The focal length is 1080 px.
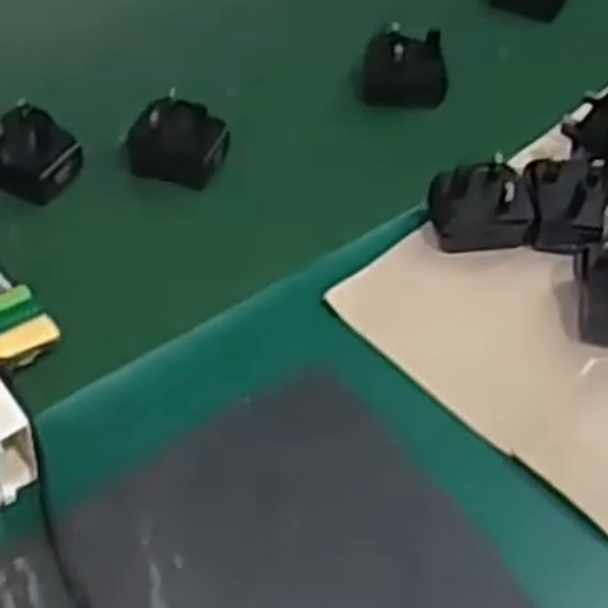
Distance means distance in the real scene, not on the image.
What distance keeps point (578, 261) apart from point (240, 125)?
221 mm

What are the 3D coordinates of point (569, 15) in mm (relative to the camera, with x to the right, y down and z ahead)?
(188, -203, 735)

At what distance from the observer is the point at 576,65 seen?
2.240 ft

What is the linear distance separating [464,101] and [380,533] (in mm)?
317

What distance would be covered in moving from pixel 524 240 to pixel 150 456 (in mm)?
229

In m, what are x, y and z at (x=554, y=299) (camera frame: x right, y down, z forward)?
(0.129, -0.002, 0.552)

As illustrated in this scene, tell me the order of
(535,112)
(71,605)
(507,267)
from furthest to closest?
(535,112), (507,267), (71,605)

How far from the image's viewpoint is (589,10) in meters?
0.736

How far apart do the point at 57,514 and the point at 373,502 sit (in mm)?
129

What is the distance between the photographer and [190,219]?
60.0cm

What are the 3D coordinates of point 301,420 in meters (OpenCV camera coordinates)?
(-0.001, 0.051, 0.487)

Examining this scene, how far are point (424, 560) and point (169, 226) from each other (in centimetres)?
24.7

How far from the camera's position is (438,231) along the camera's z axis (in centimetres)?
56.7

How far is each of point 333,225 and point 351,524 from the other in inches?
7.39

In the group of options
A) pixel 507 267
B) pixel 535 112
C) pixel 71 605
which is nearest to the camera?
pixel 71 605

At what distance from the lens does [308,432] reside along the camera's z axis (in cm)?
48.3

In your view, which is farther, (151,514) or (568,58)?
(568,58)

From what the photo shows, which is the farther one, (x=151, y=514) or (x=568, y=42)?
(x=568, y=42)

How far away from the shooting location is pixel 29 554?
1.473 feet

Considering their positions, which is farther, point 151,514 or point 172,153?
point 172,153

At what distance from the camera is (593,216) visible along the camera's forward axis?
22.00 inches

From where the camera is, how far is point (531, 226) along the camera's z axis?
1.846 feet

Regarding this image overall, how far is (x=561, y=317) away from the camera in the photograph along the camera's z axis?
545mm
